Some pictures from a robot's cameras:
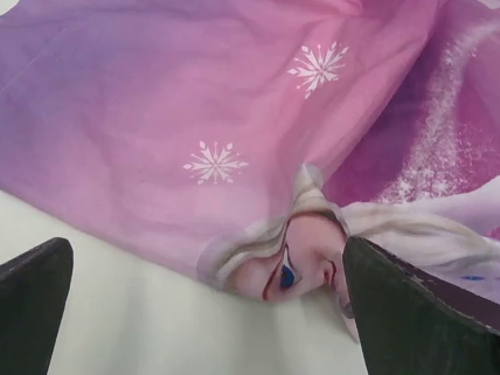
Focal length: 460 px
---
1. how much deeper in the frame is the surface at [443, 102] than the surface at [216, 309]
8.3 centimetres
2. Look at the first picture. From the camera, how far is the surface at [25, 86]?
27.3 centimetres
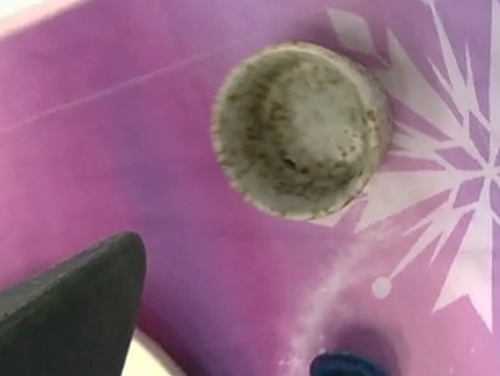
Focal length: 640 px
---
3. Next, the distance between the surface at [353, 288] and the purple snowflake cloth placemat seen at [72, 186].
16.3 centimetres
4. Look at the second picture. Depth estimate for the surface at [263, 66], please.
26.5 centimetres
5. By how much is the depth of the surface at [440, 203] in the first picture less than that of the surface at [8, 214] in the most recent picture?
11.7 centimetres
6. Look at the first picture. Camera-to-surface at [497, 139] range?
29.0 centimetres
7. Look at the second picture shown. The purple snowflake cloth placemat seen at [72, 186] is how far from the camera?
36.0 centimetres
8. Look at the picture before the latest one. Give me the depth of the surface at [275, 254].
21.4 centimetres
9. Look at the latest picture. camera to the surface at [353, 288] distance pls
29.9 centimetres
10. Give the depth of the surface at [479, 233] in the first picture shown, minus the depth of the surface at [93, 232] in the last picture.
-10.0 centimetres
